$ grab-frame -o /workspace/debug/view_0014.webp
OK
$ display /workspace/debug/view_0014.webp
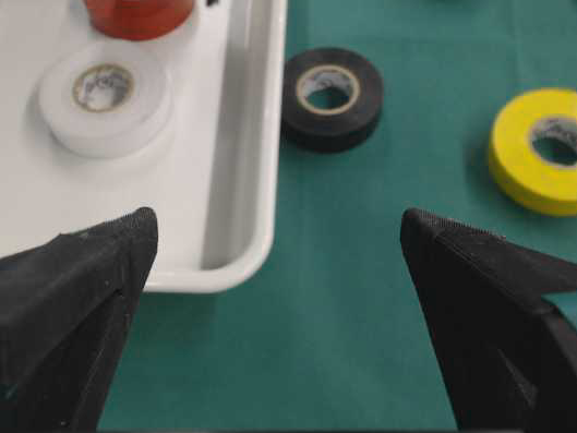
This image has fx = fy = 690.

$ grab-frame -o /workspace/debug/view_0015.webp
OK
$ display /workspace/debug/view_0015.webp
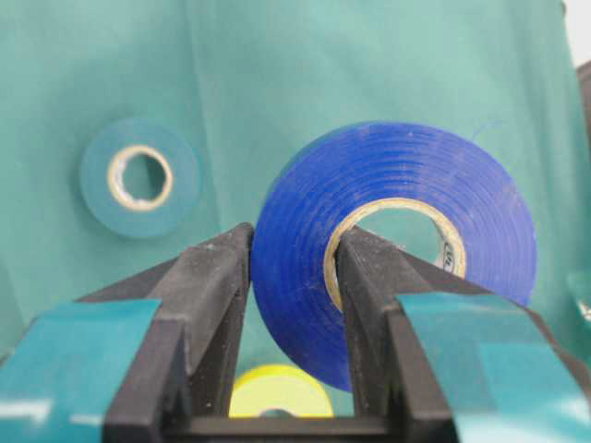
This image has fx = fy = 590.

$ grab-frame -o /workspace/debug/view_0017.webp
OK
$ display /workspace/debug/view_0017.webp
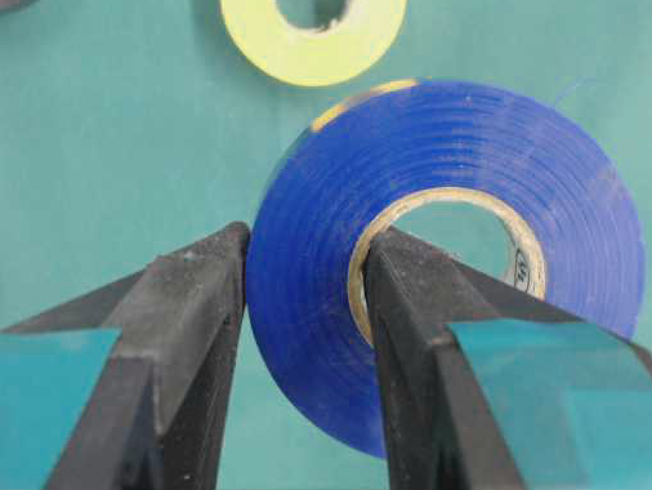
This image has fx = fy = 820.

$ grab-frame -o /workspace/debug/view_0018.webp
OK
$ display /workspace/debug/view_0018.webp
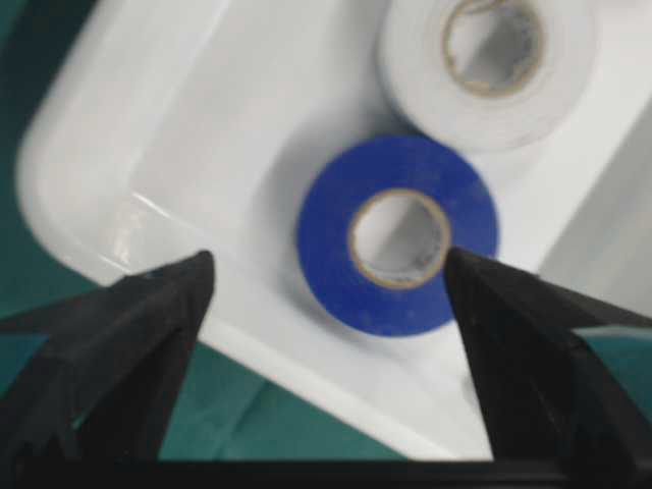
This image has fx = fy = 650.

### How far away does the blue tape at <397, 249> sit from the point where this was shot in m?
Approx. 0.262 meters.

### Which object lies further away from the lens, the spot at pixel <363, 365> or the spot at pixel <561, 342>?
The spot at pixel <363, 365>.

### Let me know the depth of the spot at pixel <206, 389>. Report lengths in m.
Approx. 0.264 meters.

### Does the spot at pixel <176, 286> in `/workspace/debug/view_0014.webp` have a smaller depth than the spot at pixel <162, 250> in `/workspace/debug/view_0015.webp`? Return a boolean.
False

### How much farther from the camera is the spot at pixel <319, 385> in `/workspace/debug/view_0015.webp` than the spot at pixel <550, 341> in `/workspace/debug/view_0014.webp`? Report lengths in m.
0.289 meters.

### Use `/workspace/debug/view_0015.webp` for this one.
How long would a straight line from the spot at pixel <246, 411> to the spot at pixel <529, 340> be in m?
Approx. 0.307 meters.

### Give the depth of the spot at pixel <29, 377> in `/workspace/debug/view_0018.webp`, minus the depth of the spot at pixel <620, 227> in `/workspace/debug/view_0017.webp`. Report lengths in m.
-0.055 meters.

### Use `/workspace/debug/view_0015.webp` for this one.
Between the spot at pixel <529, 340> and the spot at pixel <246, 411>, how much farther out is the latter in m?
Approx. 0.281 meters.

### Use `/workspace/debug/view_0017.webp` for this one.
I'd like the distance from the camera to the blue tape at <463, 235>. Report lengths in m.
Approx. 0.372 meters.

